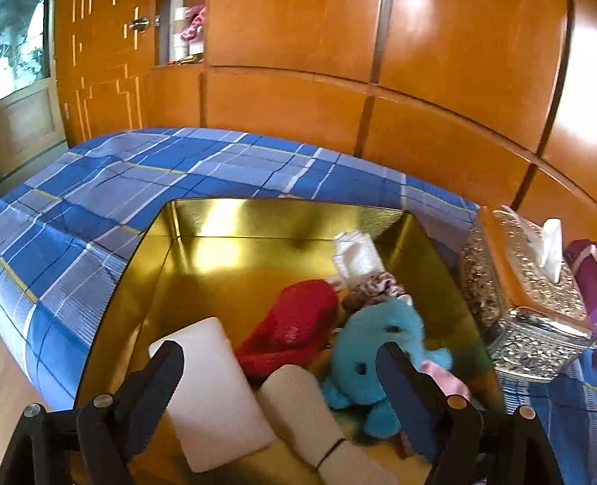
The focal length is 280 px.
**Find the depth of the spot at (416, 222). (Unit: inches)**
Roughly 11.3in.

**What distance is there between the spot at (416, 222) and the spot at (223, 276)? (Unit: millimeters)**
Roughly 214mm.

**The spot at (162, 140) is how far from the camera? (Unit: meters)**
Around 0.556m.

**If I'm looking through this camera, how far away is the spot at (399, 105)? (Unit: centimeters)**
Roughly 47.0cm from the viewpoint.

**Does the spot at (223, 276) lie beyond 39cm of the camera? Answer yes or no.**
No

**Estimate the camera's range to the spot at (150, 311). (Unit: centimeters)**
22.1cm or so.

